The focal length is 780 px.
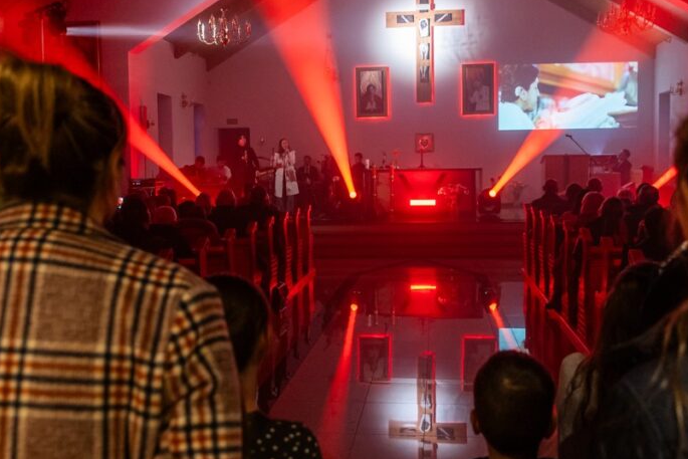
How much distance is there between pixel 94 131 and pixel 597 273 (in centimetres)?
503

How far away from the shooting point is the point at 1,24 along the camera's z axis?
10.6 m

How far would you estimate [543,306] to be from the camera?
23.7ft

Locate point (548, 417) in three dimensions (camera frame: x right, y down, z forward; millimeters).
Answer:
(481, 439, 1839)

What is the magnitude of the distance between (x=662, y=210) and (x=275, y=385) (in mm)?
2714

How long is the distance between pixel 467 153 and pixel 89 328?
15.4 meters

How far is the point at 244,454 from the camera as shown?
1.43 m

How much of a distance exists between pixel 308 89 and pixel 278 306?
9927 mm

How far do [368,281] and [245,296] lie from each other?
743 cm

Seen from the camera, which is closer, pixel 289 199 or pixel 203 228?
pixel 203 228

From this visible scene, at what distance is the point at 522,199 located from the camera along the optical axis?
51.8ft

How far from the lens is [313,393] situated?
16.3ft

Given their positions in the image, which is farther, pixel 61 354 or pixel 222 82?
pixel 222 82

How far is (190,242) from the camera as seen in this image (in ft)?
21.3

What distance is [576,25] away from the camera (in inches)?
605

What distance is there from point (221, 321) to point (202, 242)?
4988mm

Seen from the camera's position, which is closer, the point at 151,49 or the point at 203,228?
the point at 203,228

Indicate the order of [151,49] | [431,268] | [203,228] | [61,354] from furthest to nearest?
[151,49] > [431,268] > [203,228] > [61,354]

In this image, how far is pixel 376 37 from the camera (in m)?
15.8

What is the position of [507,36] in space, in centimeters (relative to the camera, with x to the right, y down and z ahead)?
(333, -392, 1550)

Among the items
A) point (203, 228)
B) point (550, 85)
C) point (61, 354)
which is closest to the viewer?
point (61, 354)

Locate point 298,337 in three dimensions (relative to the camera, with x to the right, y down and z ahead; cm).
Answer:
(-37, 88, 638)

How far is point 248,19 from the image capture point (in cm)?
1509
